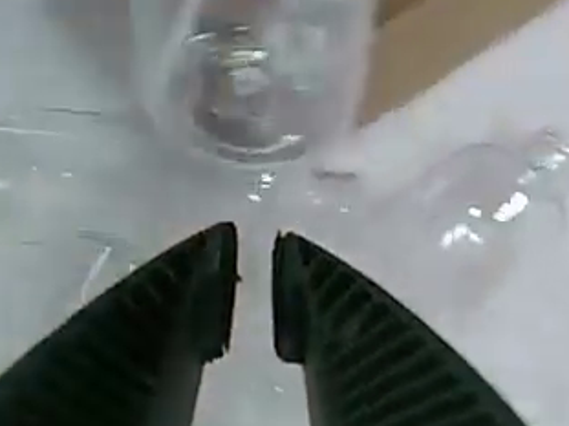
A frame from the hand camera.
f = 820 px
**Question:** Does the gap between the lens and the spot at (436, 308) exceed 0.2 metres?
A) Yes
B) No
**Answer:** A)

